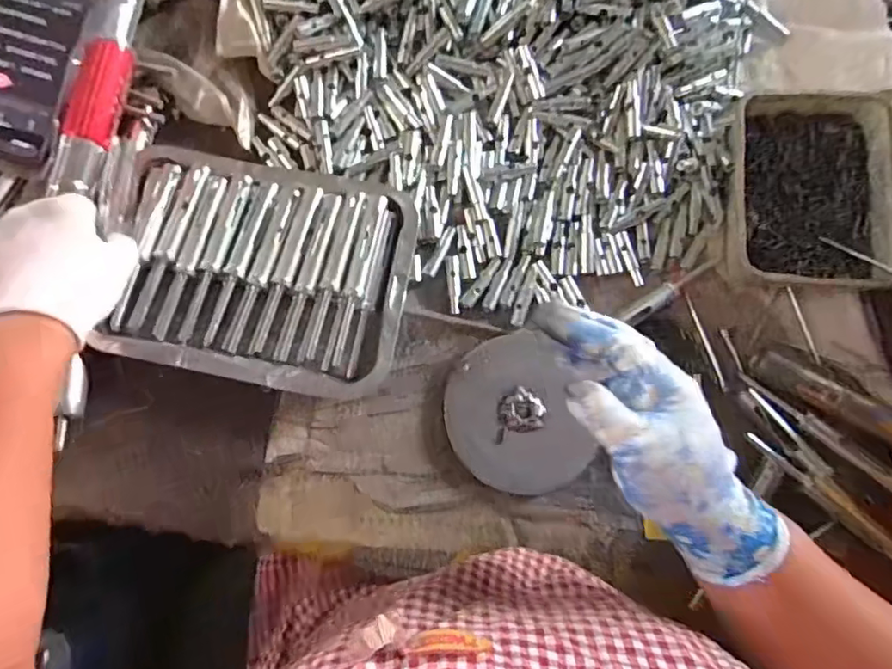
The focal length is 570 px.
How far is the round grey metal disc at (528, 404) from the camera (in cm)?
46.7
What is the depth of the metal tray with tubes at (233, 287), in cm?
47.2
